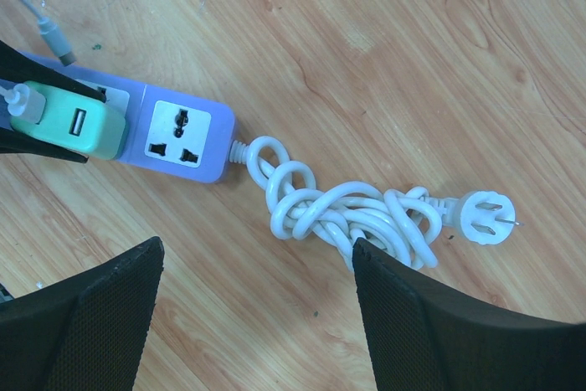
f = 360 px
Can you confirm the green adapter lies to the right of the end effector? Answer in JSON.
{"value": false}
Going 4 inches along the direction the fingers point: short of the green adapter still? Answer in JSON.
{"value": false}
